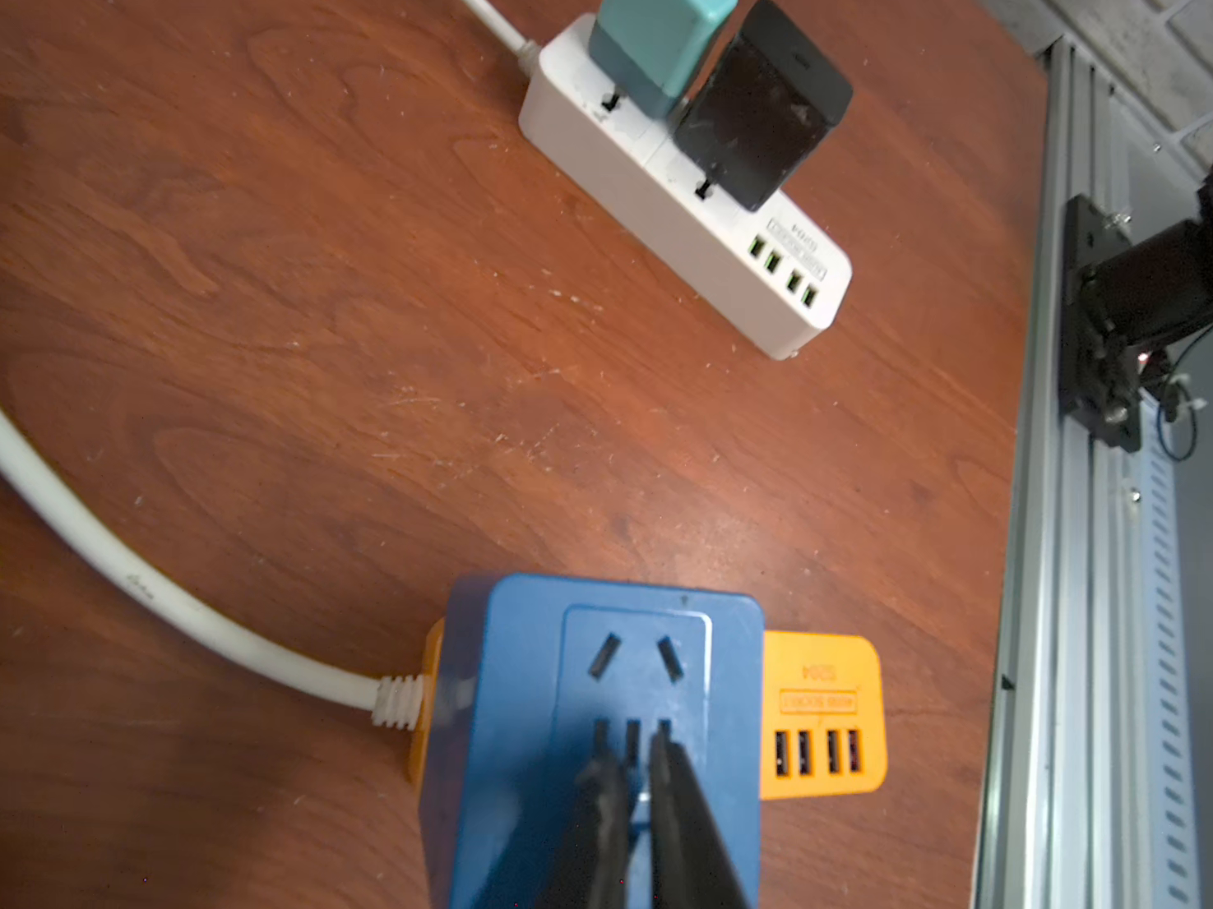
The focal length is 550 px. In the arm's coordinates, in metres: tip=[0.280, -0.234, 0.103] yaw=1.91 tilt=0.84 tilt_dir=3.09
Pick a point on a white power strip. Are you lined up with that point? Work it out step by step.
White power strip: pixel (685, 212)
Where the gripper would land if it went straight down: (643, 756)
Offset right in the picture ≈ 0.048 m
Offset up in the picture ≈ 0.168 m
Picture right, in the arm's axes = (cos(yaw), sin(yaw)) = (cos(1.91), sin(1.91)) = (-0.333, 0.943)
Picture up, in the arm's axes = (-sin(yaw), cos(yaw)) = (-0.943, -0.333)
Move = offset right × picture right + offset up × picture up = 0.048 × (-0.333, 0.943) + 0.168 × (-0.943, -0.333) = (-0.174, -0.011) m
Target = tip + move = (0.280, -0.234) + (-0.174, -0.011) = (0.106, -0.245) m
Length of the move = √((-0.174)² + (-0.011)²) = 0.174 m
Lined up (within 0.02 m)? 0.174 ≥ 0.02, so no
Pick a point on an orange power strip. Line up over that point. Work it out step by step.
Orange power strip: pixel (821, 685)
Where the gripper would land if it went straight down: (643, 756)
Offset right in the picture ≈ 0.095 m
Offset up in the picture ≈ 0.001 m
Picture right, in the arm's axes = (cos(yaw), sin(yaw)) = (cos(1.91), sin(1.91)) = (-0.333, 0.943)
Picture up, in the arm's axes = (-sin(yaw), cos(yaw)) = (-0.943, -0.333)
Move = offset right × picture right + offset up × picture up = 0.095 × (-0.333, 0.943) + 0.001 × (-0.943, -0.333) = (-0.033, 0.089) m
Target = tip + move = (0.280, -0.234) + (-0.033, 0.089) = (0.247, -0.145) m
Length of the move = √((-0.033)² + 0.089²) = 0.095 m
Lined up before the move (within 0.02 m)? 0.095 ≥ 0.02, so no
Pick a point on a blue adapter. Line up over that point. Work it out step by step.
Blue adapter: pixel (520, 709)
Where the gripper would land if it went straight down: (643, 756)
Offset right in the picture ≈ -0.023 m
Offset up in the picture ≈ 0.009 m
Picture right, in the arm's axes = (cos(yaw), sin(yaw)) = (cos(1.91), sin(1.91)) = (-0.333, 0.943)
Picture up, in the arm's axes = (-sin(yaw), cos(yaw)) = (-0.943, -0.333)
Move = offset right × picture right + offset up × picture up = -0.023 × (-0.333, 0.943) + 0.009 × (-0.943, -0.333) = (-0.001, -0.025) m
Target = tip + move = (0.280, -0.234) + (-0.001, -0.025) = (0.279, -0.259) m
Length of the move = √((-0.001)² + (-0.025)²) = 0.025 m
Lined up before the move (within 0.02 m)? 0.025 ≥ 0.02, so no
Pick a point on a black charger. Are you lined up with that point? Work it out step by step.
Black charger: pixel (761, 102)
Where the gripper would land if it went straight down: (643, 756)
Offset right in the picture ≈ 0.060 m
Offset up in the picture ≈ 0.189 m
Picture right, in the arm's axes = (cos(yaw), sin(yaw)) = (cos(1.91), sin(1.91)) = (-0.333, 0.943)
Picture up, in the arm's axes = (-sin(yaw), cos(yaw)) = (-0.943, -0.333)
Move = offset right × picture right + offset up × picture up = 0.060 × (-0.333, 0.943) + 0.189 × (-0.943, -0.333) = (-0.198, -0.006) m
Target = tip + move = (0.280, -0.234) + (-0.198, -0.006) = (0.082, -0.240) m
Length of the move = √((-0.198)² + (-0.006)²) = 0.198 m
Lined up (within 0.02 m)? 0.198 ≥ 0.02, so no
